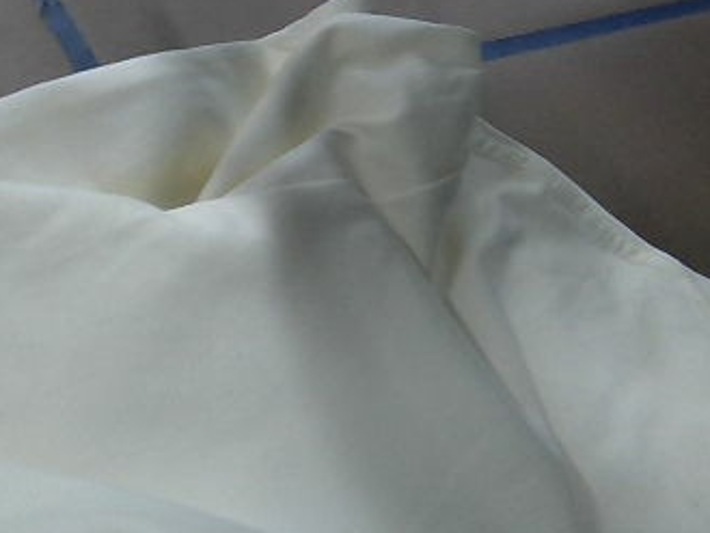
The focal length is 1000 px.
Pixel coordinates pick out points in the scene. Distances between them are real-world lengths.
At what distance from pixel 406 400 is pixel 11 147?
14.2 cm

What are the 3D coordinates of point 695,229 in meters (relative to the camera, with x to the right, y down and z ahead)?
(0.144, -0.016, 0.442)

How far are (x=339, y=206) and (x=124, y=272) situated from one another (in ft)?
0.261

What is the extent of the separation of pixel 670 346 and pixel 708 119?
161 millimetres

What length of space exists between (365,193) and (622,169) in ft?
0.492

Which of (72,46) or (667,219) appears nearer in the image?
(72,46)

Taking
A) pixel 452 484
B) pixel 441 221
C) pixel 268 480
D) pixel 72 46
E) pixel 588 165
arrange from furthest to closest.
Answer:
pixel 588 165 > pixel 441 221 > pixel 72 46 > pixel 452 484 > pixel 268 480

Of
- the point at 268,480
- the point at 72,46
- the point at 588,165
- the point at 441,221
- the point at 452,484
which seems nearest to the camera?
the point at 268,480

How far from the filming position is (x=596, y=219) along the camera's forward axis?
0.408m

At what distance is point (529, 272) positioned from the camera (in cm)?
37.4

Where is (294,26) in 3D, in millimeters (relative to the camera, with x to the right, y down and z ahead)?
(-23, -92, 379)

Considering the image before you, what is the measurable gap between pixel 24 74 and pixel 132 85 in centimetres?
3.6

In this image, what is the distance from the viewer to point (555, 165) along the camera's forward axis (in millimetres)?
423

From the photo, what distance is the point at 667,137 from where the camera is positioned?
0.473m

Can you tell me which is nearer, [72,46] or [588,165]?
[72,46]

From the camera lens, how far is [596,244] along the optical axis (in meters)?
0.402

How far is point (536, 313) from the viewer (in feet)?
1.192

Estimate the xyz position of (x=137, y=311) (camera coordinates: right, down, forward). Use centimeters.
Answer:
(-6.1, 1.3, 27.8)

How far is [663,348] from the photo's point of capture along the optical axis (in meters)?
0.380

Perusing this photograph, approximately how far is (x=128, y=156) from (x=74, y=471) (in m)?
0.105

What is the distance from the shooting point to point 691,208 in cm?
44.9

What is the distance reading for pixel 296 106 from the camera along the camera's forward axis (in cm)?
34.9

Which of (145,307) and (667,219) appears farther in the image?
(667,219)
